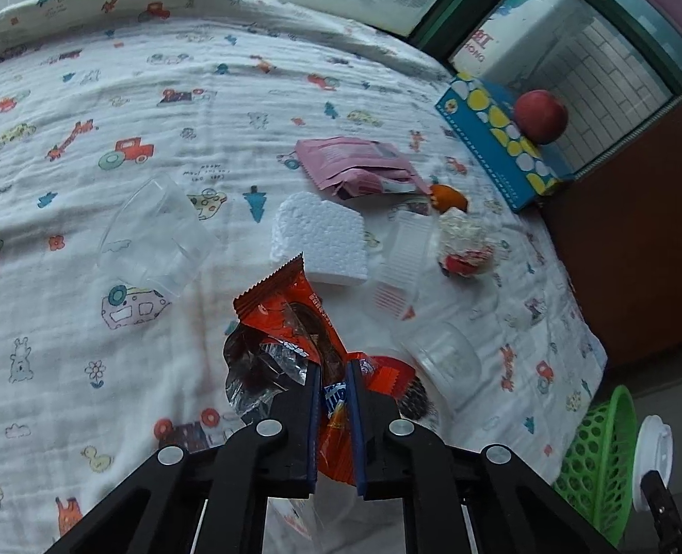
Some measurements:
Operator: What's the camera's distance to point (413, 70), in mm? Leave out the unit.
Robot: 484
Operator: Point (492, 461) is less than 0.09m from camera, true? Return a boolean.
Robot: True
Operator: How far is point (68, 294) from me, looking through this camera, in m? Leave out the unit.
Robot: 0.138
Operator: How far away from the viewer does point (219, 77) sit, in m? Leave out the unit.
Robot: 0.269
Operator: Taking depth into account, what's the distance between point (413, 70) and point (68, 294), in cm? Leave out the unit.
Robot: 60.2
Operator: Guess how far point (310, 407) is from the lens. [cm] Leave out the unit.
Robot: 8.7
